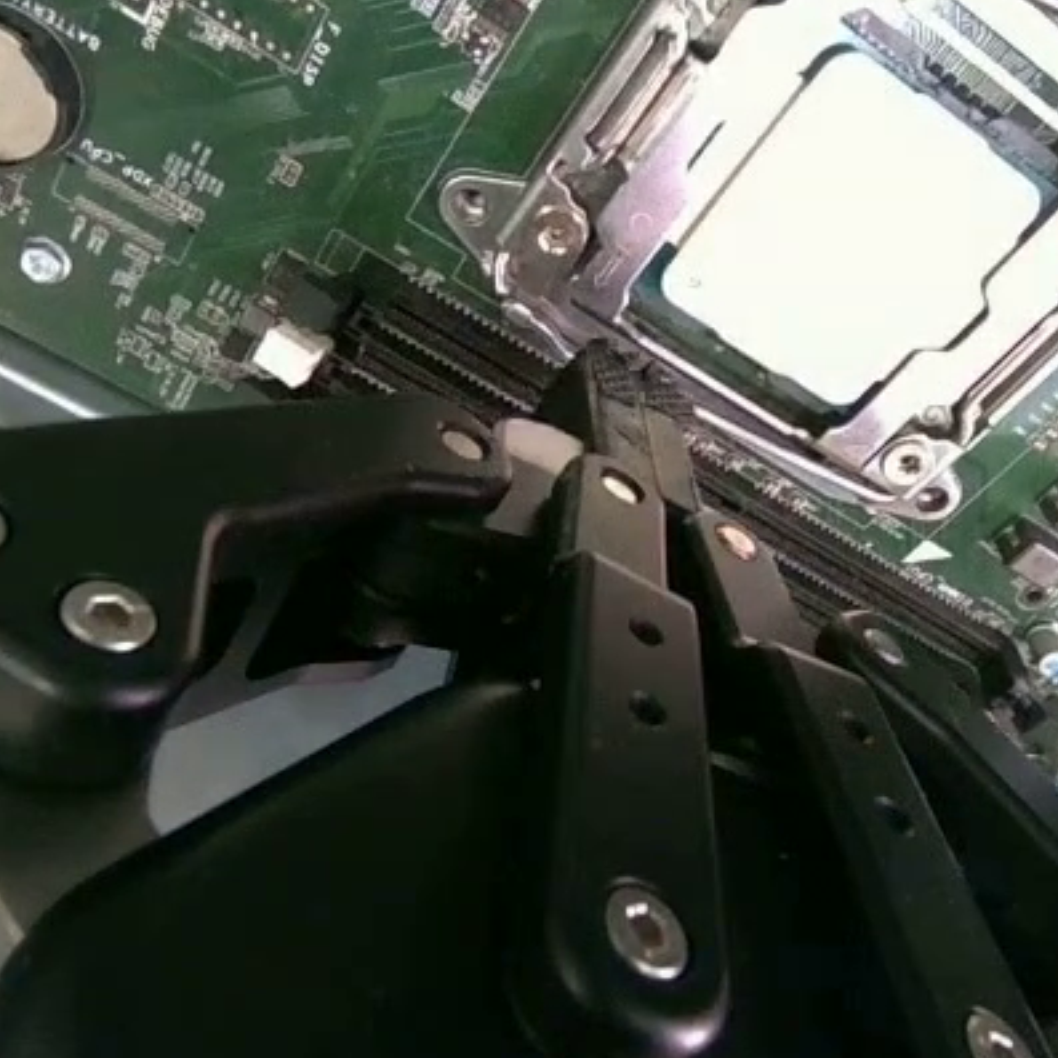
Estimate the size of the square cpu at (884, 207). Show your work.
Real size ≈ 4.3 cm
Edges: (761, 360), (957, 118)
Size in the image = sqrt((957 - 761)^2 + (360 - 118)^2) = 311 px
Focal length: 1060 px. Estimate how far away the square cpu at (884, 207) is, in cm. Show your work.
Depth = focal length * real size / size in the image = 1060 * 4.3 / 311 = 14.7 cm
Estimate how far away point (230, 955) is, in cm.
5.7
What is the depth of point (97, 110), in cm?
15.4
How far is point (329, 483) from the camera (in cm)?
9.5
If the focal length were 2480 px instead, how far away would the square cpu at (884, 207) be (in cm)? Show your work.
Depth = focal length * real size / size in the image = 2480 * 4.3 / 311 = 34.3 cm
